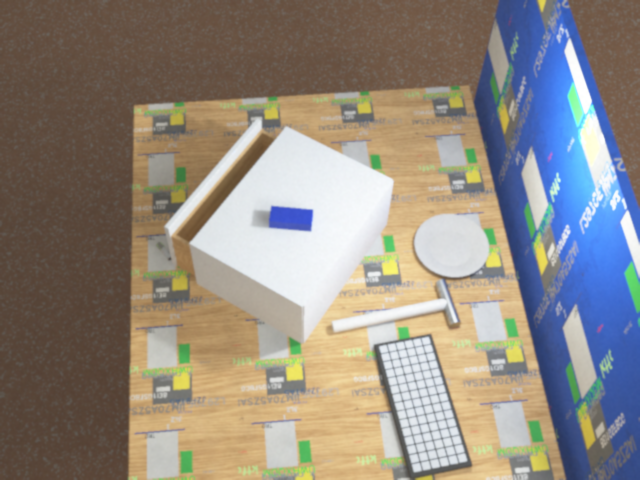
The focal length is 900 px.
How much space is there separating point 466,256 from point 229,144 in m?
0.651

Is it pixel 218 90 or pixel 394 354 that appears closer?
pixel 394 354

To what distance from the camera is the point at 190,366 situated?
1934 millimetres

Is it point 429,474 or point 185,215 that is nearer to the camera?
point 429,474

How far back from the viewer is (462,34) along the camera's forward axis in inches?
133.06

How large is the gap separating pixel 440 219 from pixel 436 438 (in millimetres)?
540

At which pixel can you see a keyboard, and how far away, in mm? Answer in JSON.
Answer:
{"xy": [422, 407], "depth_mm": 1878}

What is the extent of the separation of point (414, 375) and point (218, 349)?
1.396 ft

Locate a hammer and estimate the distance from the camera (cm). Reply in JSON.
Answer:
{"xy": [406, 311], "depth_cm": 198.9}

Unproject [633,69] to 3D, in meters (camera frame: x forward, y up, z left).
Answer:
(3.304, 0.624, -1.147)

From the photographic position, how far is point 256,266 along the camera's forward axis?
1871mm

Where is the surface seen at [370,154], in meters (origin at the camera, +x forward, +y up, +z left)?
(2.250, 0.213, -0.126)

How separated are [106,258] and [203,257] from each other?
1.008 m

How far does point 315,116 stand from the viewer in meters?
2.312

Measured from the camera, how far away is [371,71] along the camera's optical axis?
3271 mm

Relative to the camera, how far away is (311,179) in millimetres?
1993

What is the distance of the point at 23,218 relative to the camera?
290.0 centimetres

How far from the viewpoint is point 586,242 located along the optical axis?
1691 millimetres
